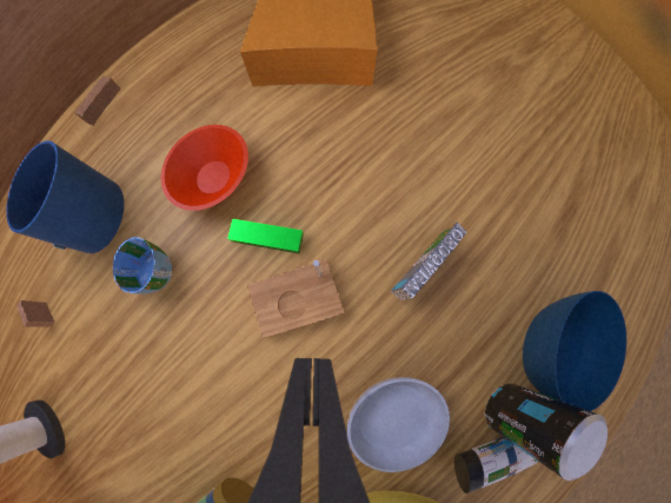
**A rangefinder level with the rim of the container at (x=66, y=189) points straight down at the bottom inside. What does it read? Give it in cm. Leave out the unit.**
11

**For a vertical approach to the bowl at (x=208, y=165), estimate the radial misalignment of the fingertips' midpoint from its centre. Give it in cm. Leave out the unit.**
20

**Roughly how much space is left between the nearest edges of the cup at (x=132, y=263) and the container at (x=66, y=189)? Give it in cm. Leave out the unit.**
5

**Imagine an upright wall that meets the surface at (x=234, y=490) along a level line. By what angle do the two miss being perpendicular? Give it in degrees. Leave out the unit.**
90

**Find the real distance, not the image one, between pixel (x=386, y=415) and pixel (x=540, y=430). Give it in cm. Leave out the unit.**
14

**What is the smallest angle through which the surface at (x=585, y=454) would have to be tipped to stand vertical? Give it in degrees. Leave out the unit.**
90

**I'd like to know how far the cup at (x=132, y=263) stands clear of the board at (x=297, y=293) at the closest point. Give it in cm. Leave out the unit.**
9

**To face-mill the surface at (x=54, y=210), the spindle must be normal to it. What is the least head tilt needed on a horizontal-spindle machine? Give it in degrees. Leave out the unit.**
0

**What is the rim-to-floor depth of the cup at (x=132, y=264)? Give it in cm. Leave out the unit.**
4

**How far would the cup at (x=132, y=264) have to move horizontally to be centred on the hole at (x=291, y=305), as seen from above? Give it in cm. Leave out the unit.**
16

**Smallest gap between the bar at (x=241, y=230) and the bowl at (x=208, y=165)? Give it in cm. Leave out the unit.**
2

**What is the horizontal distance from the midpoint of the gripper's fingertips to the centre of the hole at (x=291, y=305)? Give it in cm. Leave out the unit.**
4

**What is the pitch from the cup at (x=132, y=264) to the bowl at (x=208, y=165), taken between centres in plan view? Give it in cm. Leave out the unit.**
12

